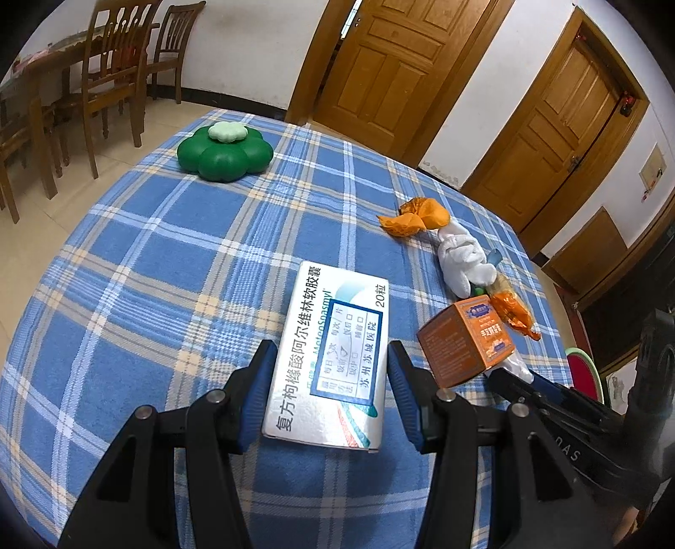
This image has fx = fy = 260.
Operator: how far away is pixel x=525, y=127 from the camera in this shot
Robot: Approximately 128.5 centimetres.
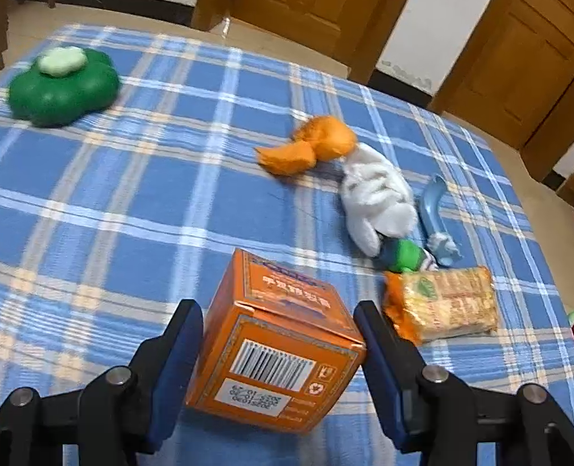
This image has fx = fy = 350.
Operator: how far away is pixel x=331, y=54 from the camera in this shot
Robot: Approximately 179.4 centimetres.
